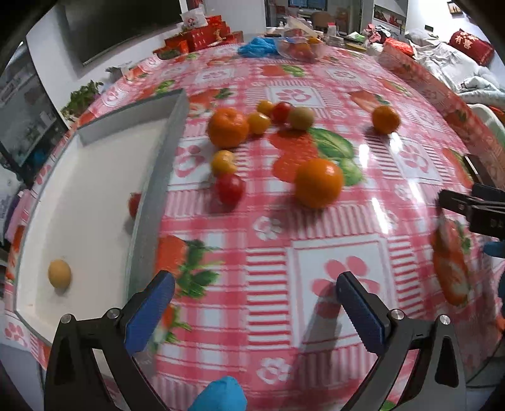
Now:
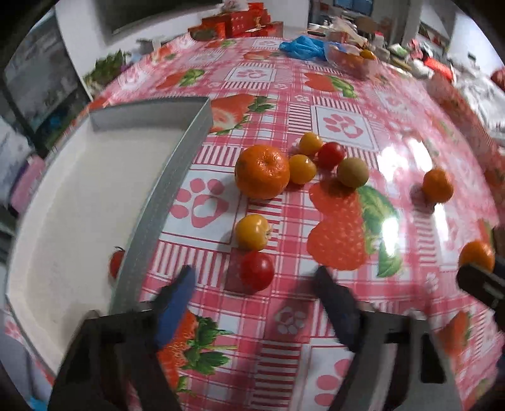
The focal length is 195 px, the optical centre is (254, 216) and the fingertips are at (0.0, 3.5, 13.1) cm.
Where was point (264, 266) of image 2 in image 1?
[235, 183]
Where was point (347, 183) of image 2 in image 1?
[299, 128]
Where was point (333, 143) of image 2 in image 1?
[282, 102]
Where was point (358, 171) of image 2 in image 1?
[304, 116]
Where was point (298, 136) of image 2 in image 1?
[255, 107]
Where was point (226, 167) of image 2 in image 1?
[201, 136]
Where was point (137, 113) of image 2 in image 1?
[122, 118]
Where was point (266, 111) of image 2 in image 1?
[228, 97]
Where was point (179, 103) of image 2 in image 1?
[160, 99]
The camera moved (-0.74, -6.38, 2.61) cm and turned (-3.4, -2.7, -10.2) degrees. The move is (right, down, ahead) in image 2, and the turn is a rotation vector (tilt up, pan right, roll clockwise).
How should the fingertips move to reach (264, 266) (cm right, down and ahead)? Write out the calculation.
Same point in image 1: (235, 183)
Lens distortion: small
Corrected for the turn = (235, 183) rotated by (3.4, 2.7, 10.2) degrees = (251, 169)
Shift in y = 169 - 266 = -97 px
Pixels from centre = 169 - 216 = -47 px
Depth = (focal length × move down - pixels from centre × move ahead) / shift = (195 × (-6.38) - (-47) × 2.61) / (-97) = (-1244.1 - (-122.67)) / (-97) = -1121.43 / (-97) = 11.6 cm
Right of the camera = (x - centre x) × depth / focal length = (264 - 254) × 11.6 / 195 = 0.6 cm
Down from the camera = (y - centre y) × depth / focal length = (266 - 216) × 11.6 / 195 = 3.0 cm
Offset = (right, down, depth) - fingertips = (0.6, 3.0, 11.6) - (0.0, 3.5, 13.1) = (0.6, -0.5, -1.5) cm
Would the fingertips close on that exact spot? yes
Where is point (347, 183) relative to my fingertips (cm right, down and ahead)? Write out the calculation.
Same point in image 1: (299, 128)
Lens distortion: too large to triangulate
Estimated depth ≈ 14.4 cm
Right of the camera ≈ 7.5 cm
Down from the camera ≈ -2.6 cm
Offset = (right, down, depth) - fingertips = (7.5, -2.6, 14.4) - (0.0, 3.5, 13.1) = (7.5, -6.1, 1.3) cm
Would the fingertips close on that exact spot? no
